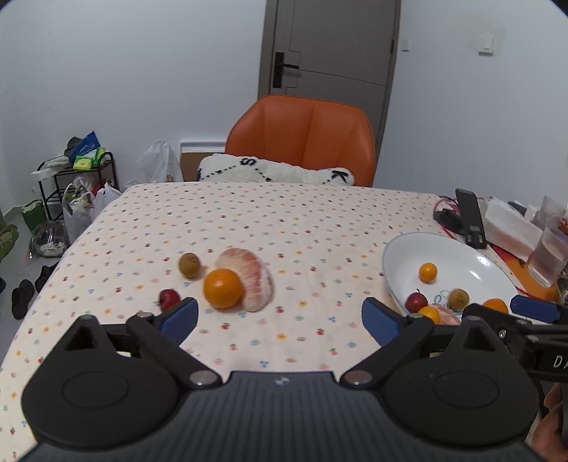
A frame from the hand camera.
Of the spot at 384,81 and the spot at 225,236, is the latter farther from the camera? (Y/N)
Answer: N.
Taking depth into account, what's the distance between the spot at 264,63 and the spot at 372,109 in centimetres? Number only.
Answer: 78
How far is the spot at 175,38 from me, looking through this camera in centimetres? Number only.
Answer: 117
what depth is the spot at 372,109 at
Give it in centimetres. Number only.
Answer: 158
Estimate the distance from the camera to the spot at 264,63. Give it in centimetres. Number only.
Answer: 135
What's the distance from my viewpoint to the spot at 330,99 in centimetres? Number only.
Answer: 153
